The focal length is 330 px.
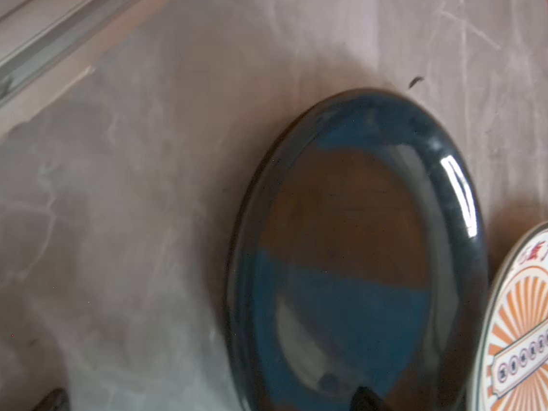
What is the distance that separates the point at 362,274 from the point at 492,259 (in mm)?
124

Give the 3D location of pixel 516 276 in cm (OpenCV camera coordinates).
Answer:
(14.9, 4.3, 23.5)

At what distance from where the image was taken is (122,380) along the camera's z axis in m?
0.097

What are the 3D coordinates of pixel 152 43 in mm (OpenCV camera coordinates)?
(-42, -51, 107)

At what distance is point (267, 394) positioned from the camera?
111 mm

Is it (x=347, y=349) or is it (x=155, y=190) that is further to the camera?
(x=347, y=349)

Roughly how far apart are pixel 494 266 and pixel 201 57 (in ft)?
0.724

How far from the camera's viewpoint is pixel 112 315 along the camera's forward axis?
9.6 centimetres

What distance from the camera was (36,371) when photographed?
0.268ft

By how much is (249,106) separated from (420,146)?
8.4cm

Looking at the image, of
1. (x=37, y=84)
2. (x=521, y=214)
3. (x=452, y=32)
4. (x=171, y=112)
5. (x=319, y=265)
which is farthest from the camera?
(x=521, y=214)

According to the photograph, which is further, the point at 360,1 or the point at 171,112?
the point at 360,1

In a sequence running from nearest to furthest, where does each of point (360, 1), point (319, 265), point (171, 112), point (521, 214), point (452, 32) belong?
1. point (171, 112)
2. point (319, 265)
3. point (360, 1)
4. point (452, 32)
5. point (521, 214)

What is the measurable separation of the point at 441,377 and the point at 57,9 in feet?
0.705

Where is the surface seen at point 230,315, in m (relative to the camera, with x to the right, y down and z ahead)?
(-0.015, 0.033, 0.103)

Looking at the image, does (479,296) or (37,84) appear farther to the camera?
(479,296)

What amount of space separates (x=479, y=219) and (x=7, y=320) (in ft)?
0.684

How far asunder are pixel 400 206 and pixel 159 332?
12.4 cm

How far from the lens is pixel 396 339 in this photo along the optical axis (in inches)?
6.60

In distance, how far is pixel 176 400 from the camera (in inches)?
4.22

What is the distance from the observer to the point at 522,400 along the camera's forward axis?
0.241 meters

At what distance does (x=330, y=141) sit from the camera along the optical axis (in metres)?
0.138

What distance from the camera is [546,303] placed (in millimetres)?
264
